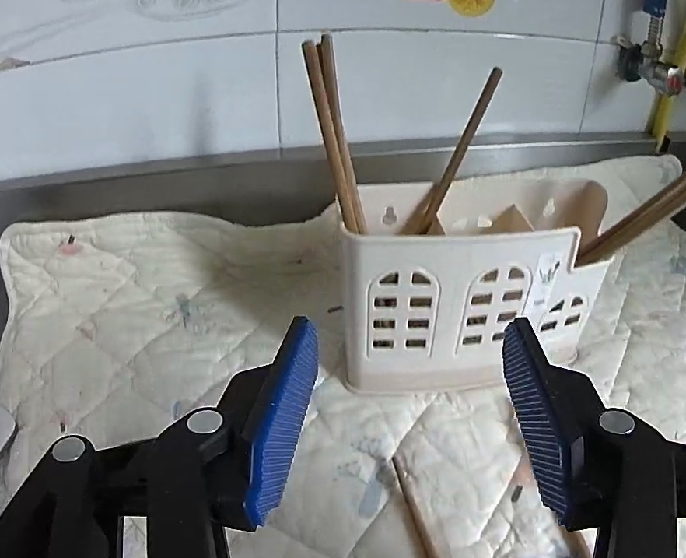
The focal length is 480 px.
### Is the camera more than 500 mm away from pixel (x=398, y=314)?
no

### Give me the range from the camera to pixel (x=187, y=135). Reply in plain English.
It's 405 mm away.

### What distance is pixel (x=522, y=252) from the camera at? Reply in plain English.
The camera is 275 mm from pixel (x=522, y=252).

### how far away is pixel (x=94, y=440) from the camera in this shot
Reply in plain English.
I'd say 308 mm.

